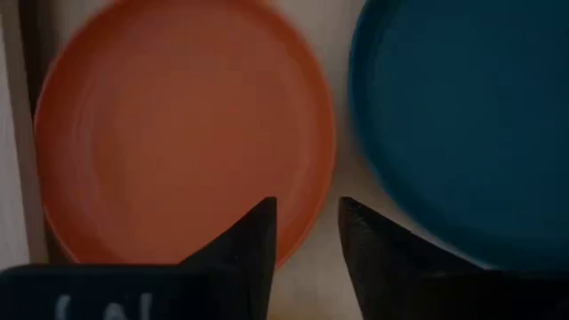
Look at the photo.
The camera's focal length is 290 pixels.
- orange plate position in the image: <178, 124>
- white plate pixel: Not found.
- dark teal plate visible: Yes.
